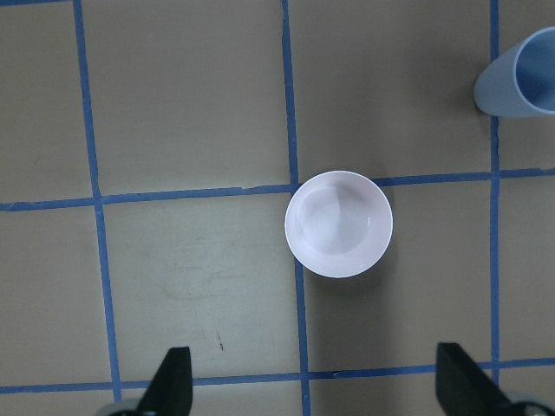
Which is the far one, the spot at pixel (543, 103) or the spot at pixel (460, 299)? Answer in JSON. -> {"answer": "spot at pixel (460, 299)"}
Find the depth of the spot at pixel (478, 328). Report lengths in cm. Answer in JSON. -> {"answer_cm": 49.8}
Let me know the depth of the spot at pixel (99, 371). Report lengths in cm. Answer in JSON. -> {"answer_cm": 51.0}
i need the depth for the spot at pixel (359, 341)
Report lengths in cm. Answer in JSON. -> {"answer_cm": 50.1}
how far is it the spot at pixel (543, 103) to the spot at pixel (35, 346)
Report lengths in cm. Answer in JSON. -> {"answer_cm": 65.6}
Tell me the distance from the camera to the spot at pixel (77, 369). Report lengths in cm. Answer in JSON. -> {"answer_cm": 51.0}
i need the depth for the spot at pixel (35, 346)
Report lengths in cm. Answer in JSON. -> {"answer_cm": 50.7}
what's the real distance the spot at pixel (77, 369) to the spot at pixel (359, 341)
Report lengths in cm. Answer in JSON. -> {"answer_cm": 35.9}
